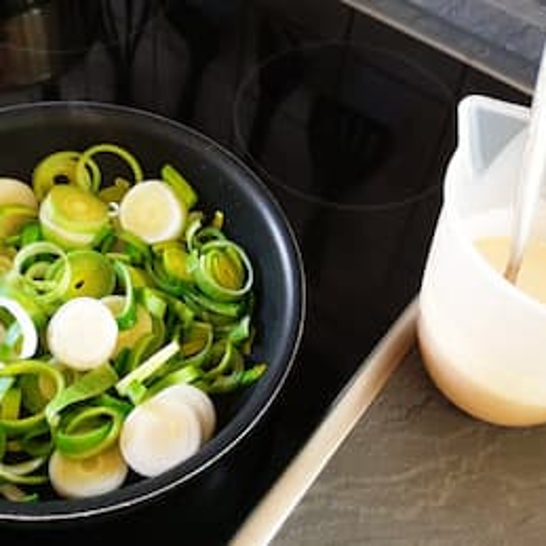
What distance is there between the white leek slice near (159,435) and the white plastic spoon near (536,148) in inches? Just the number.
8.6
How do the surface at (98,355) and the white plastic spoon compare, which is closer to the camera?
white plastic spoon
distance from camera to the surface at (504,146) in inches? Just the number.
27.7
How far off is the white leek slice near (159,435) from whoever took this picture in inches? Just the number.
28.5
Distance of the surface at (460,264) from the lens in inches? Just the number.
26.2
